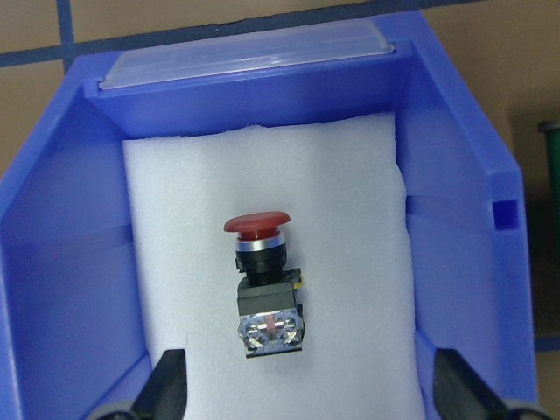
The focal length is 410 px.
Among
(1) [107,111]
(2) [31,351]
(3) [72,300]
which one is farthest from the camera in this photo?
(1) [107,111]

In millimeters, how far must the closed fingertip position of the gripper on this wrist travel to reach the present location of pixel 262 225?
83

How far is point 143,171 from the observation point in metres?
0.257

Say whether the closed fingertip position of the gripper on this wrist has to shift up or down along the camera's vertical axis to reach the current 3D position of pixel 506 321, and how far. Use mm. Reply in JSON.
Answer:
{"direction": "up", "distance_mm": 19}

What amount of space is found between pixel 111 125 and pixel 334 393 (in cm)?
21.6

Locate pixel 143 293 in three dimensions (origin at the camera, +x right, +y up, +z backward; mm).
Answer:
(-89, -53, -261)

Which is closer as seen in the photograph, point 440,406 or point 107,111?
point 440,406

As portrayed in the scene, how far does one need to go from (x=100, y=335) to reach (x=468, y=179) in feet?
0.636

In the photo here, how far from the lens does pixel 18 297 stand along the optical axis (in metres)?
0.161

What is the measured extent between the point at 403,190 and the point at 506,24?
0.134 metres

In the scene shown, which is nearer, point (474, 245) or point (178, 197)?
point (474, 245)

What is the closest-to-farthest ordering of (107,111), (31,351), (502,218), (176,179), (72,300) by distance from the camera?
(502,218)
(31,351)
(72,300)
(107,111)
(176,179)

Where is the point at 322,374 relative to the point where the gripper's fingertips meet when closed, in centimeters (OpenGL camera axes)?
(1.3, -4.6, -9.8)

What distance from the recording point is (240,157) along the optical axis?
253 mm

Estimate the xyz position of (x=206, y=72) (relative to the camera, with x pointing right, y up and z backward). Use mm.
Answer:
(-41, 75, -217)

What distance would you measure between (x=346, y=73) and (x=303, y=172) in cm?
6.4

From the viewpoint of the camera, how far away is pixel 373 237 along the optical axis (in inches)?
9.89

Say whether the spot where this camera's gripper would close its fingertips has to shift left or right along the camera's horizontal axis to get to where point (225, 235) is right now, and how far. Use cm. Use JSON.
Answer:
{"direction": "left", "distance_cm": 4.8}

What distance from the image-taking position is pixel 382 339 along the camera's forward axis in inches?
10.03

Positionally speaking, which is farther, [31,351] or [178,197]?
[178,197]

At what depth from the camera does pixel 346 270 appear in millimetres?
253

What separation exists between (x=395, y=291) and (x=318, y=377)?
0.073 m

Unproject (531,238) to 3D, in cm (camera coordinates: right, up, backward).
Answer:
(16.7, -1.8, -27.1)

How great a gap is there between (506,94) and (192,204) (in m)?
0.218

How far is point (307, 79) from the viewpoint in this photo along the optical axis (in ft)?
0.712

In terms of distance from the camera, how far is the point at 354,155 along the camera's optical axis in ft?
0.817

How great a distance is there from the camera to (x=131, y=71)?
8.86 inches
